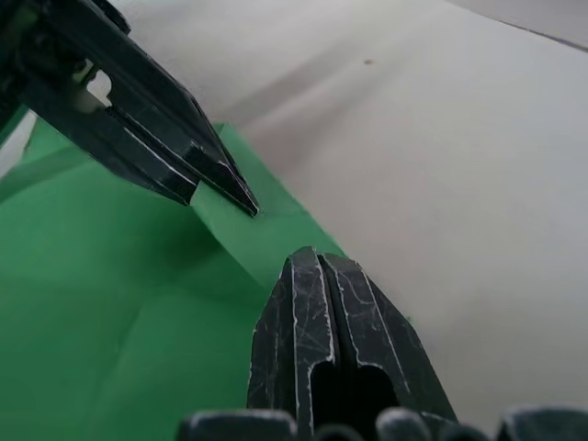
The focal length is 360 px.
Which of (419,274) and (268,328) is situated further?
(419,274)

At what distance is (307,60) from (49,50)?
0.114m

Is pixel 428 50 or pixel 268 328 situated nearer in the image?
pixel 268 328

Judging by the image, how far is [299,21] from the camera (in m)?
0.198

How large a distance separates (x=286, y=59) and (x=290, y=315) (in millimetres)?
152

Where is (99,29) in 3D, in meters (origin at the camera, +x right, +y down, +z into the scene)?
(-0.053, -0.051, 0.096)

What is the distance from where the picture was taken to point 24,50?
0.318 feet

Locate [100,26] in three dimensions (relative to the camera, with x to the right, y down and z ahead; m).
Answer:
(-0.052, -0.052, 0.096)

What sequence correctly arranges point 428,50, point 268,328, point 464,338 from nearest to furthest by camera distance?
point 268,328, point 464,338, point 428,50

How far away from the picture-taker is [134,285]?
0.366ft

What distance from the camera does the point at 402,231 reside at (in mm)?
120

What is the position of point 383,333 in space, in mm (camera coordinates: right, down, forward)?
(16, 20, 63)

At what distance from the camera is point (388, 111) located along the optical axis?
0.153m

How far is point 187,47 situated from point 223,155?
0.402ft

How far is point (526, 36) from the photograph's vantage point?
17.5cm

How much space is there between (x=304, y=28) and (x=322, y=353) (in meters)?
0.185

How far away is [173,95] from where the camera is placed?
0.099 metres

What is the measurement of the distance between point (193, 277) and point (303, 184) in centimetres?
5.3

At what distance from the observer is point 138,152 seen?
3.99 inches

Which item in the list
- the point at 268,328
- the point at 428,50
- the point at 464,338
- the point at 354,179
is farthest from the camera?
the point at 428,50

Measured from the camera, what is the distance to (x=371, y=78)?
167 millimetres

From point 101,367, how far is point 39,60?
89mm

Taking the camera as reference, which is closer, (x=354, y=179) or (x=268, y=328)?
(x=268, y=328)
